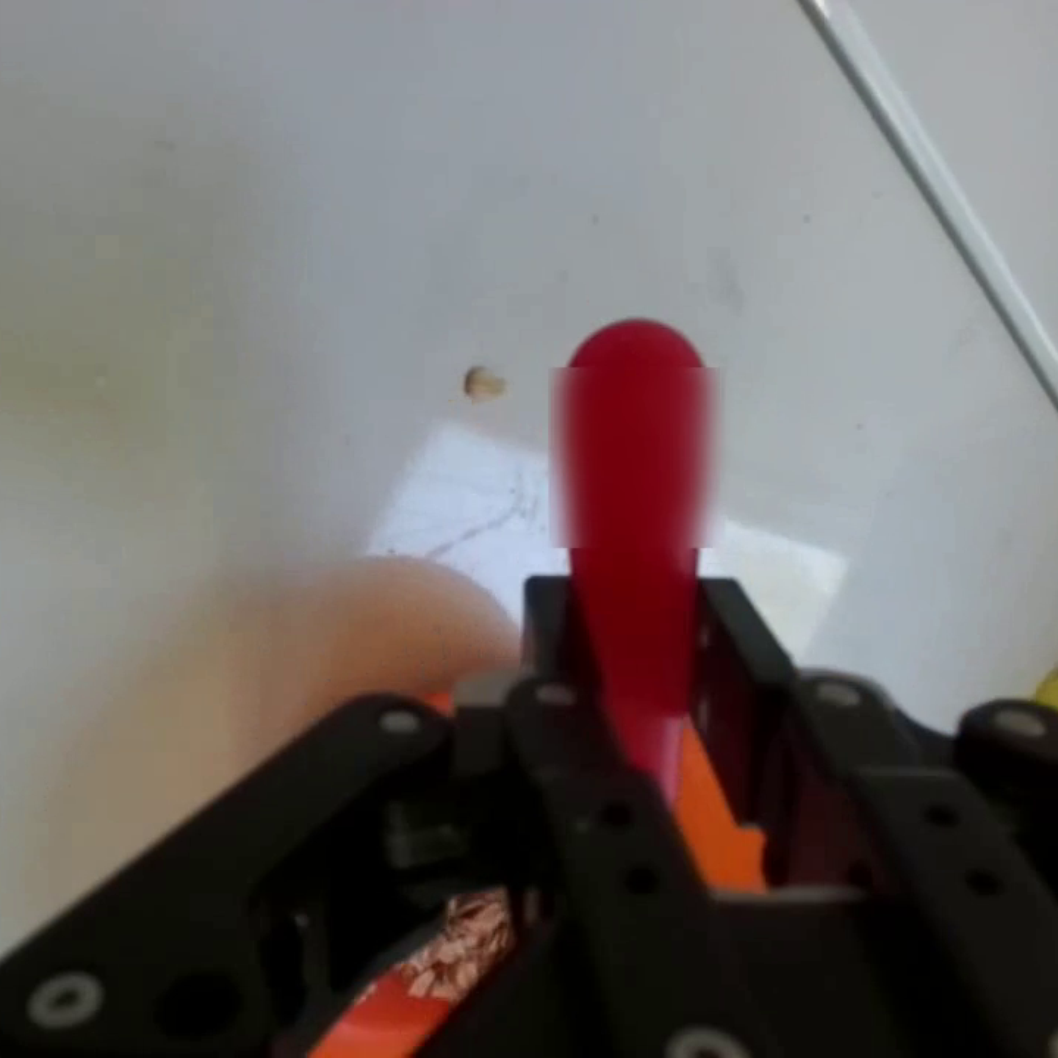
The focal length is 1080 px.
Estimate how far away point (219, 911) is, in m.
0.09
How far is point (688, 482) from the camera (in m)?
0.16
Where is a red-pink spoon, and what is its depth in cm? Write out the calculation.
Position in the image: (638, 470)
Edges: (569, 549), (697, 549)
Span in the image = 697 - 569 = 128 px
True span ~ 1.9 cm
Depth = focal length * true span / span in the image = 1080 * 1.9 / 128 = 16.0 cm
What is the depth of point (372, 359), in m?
0.21
